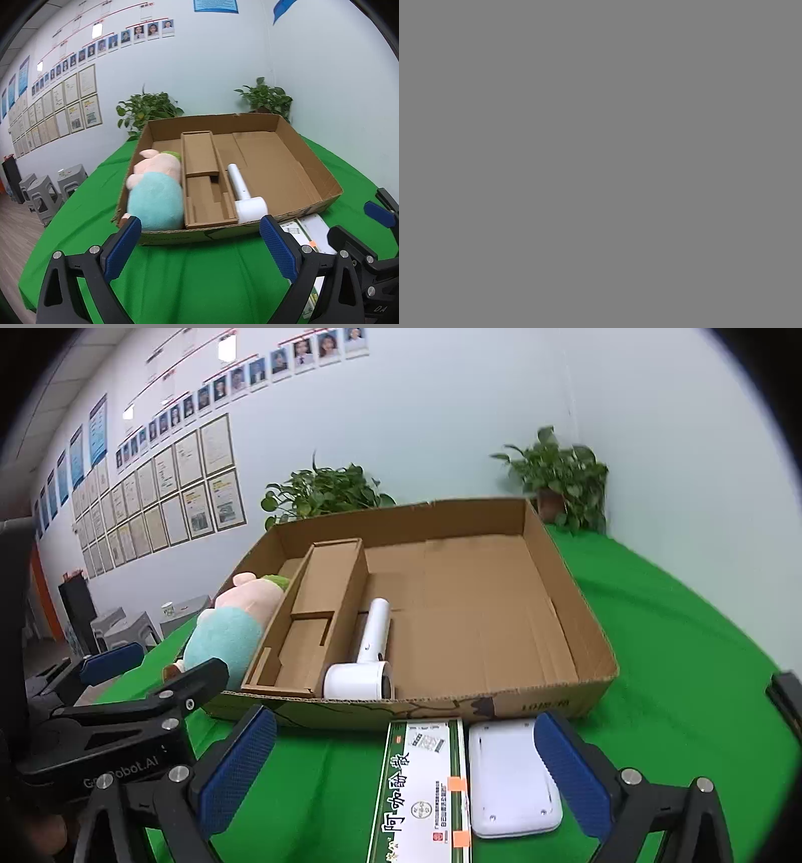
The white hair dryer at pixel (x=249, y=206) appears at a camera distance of 246 mm.
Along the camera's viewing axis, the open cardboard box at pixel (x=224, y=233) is 233 mm out.
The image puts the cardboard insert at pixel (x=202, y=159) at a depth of 346 mm.
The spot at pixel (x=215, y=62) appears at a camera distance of 1027 mm.
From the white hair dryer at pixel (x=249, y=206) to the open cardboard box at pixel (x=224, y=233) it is 61 mm.
